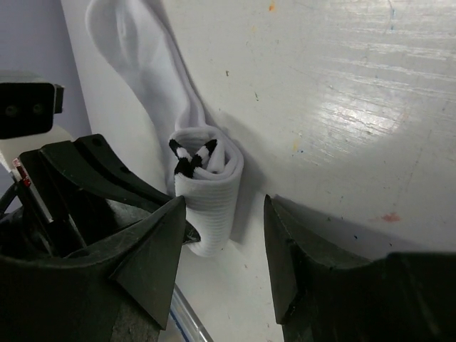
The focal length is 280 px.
Which sideways direction is away from the sock located at column 146, row 57 for the gripper, left or right?
Right.
Picture-wise, does getting the small roll located at column 210, row 192 to the sock located at column 146, row 57 require moving it down or up?
Up.
